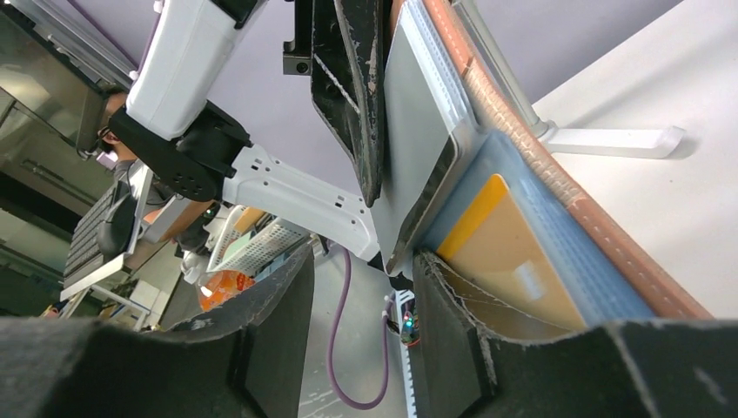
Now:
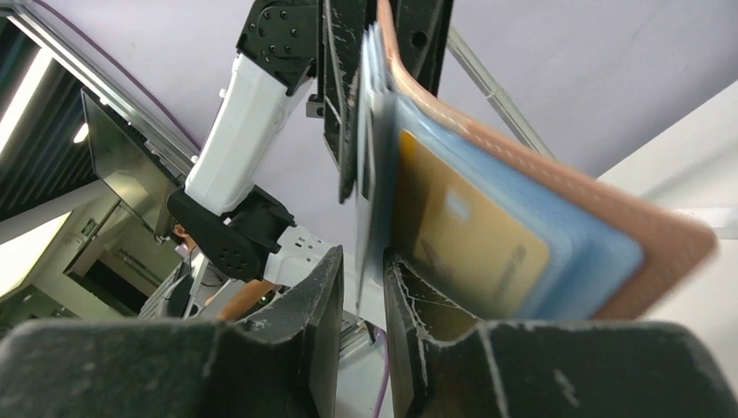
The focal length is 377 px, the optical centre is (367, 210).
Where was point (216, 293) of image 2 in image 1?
[160, 210]
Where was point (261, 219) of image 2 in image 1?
[214, 140]
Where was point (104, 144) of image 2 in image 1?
out of view
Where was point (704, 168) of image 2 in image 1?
[644, 90]
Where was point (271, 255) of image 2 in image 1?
[227, 180]
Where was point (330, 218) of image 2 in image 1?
[279, 131]
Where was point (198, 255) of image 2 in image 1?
[138, 172]
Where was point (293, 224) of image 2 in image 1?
[249, 144]
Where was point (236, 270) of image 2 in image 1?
[192, 193]
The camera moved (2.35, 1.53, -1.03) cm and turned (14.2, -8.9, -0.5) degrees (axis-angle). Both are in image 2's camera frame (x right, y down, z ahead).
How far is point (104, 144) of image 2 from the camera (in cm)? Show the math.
Match in image 1: out of view, so can't triangulate
Depth by eye: about 65.9 cm
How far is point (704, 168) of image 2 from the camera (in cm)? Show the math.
Match in image 1: (644, 90)
Lens distortion: small
With the camera's turn undone = (644, 90) rotated by (-14.2, 8.9, 0.5) degrees = (730, 181)
Parallax in x = 730 - 704 = 26 px
Pixels from centre = 730 - 367 = 363 px
Depth = (focal length * move right - pixels from centre * move ahead) / parallax = (377 * 2.35 - 363 * (-1.03)) / 26 = (885.95 - (-373.89)) / 26 = 1259.84 / 26 = 48.5 cm
